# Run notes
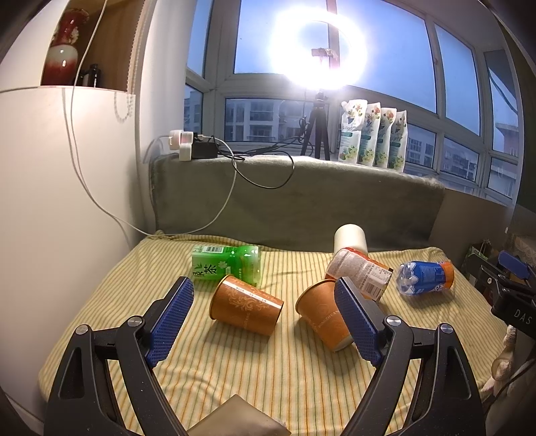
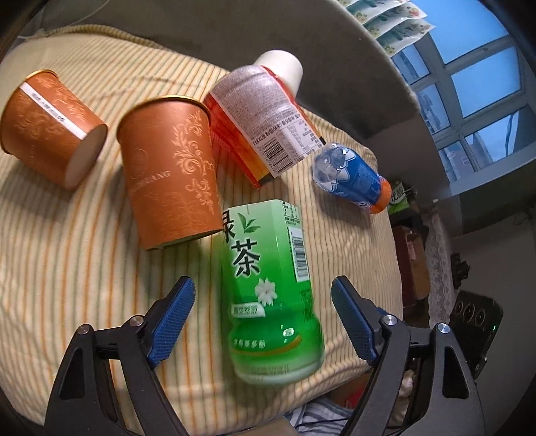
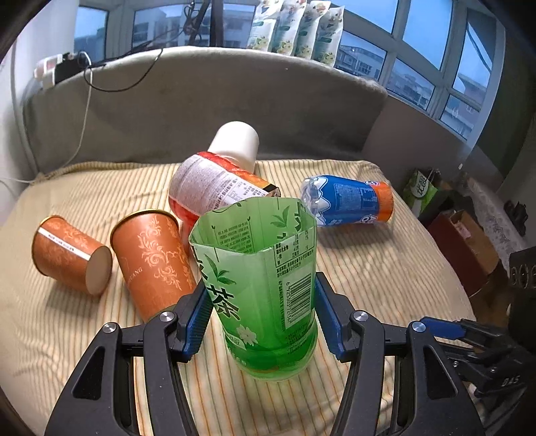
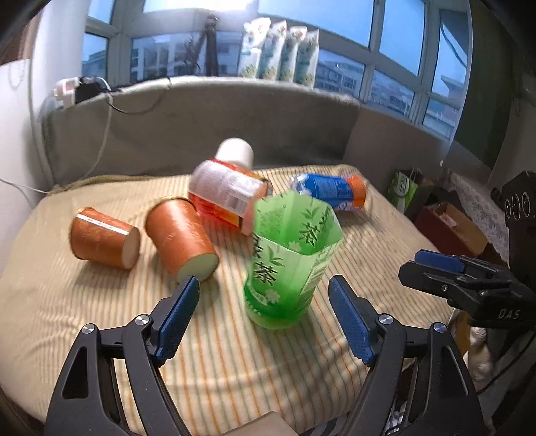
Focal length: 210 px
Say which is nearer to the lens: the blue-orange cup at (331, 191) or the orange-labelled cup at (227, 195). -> The orange-labelled cup.
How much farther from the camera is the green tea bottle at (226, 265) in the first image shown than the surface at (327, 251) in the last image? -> 20.9 centimetres.
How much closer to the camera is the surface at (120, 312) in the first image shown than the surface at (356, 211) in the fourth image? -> 11.3 centimetres.
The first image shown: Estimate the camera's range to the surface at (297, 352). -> 22.6 centimetres.
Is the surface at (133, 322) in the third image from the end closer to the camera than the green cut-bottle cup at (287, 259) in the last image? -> Yes.
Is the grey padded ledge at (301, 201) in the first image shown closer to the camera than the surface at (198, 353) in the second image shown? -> No.
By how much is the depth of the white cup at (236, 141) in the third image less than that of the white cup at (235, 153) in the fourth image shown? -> 7.8 centimetres.
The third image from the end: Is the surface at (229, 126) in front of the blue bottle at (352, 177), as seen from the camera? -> Yes.
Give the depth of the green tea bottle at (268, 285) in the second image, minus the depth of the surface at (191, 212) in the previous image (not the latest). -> -7.3 centimetres.
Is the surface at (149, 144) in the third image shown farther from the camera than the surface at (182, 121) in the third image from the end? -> Yes.
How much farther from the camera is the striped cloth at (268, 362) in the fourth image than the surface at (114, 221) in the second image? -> 3.8 centimetres.
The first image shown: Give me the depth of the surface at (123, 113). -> 36.6 centimetres.
